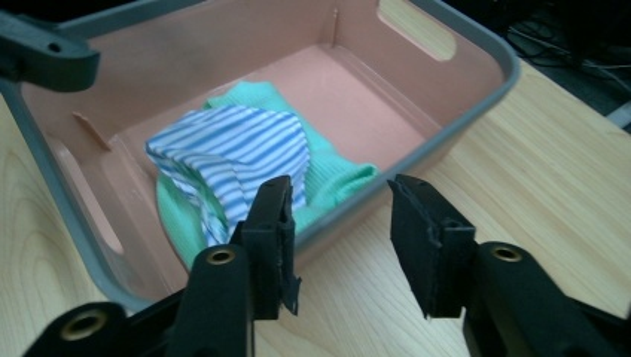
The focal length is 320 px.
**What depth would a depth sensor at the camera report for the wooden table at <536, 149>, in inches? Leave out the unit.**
11.5

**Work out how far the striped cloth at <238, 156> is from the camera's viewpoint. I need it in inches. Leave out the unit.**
8.9

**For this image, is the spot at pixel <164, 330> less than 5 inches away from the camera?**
yes

